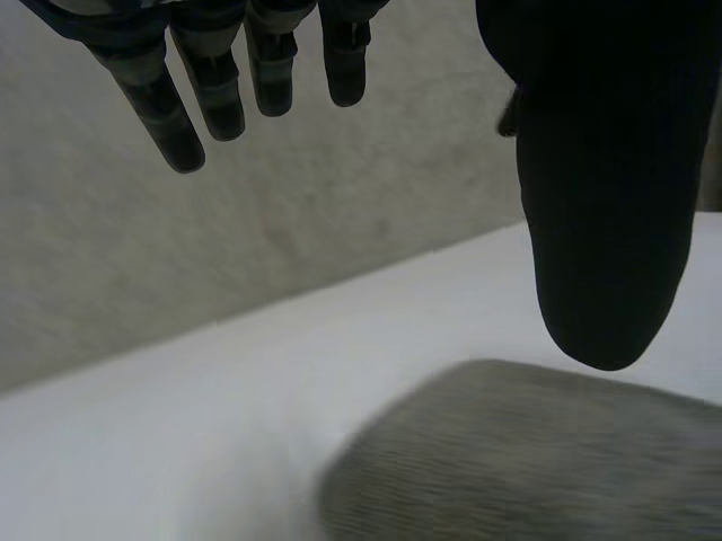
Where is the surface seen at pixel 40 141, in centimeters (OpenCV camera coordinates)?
(-41.0, -16.9, 55.8)

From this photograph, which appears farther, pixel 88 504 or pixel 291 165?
pixel 291 165

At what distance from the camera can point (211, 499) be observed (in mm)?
314

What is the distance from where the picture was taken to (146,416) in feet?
1.49

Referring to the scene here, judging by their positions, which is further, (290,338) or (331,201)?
(331,201)

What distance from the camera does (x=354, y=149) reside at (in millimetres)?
731

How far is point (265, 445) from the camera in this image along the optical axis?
360mm

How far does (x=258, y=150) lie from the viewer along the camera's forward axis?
669mm

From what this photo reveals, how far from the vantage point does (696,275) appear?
1.548ft

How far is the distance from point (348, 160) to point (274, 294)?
0.25 meters

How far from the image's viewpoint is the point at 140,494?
0.34 meters

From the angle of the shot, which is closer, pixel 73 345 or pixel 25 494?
pixel 25 494

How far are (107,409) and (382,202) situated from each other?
1.660ft

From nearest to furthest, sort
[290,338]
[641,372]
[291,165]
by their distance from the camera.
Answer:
[641,372] → [290,338] → [291,165]

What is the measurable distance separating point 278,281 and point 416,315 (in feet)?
0.89

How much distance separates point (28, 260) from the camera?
0.57 meters

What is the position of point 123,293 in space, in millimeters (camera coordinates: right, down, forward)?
(-339, 27, 626)

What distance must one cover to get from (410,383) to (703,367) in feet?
0.71

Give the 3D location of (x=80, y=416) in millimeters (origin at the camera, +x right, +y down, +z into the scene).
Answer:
(-311, 157, 485)

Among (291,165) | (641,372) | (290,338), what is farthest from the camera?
(291,165)

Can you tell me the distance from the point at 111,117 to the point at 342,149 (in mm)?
332

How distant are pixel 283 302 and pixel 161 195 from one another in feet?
0.79

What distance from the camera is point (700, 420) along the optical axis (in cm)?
26.4
